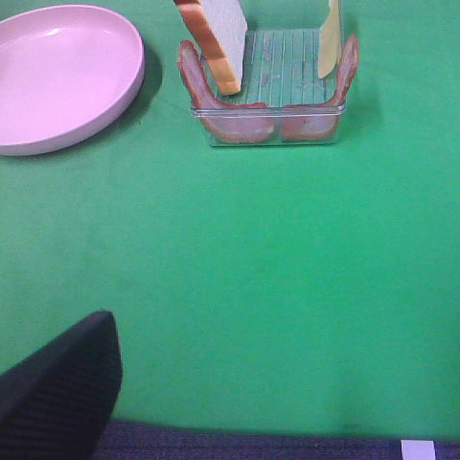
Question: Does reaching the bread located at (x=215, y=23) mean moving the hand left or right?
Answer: left

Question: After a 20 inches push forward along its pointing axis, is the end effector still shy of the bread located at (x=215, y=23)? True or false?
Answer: False.

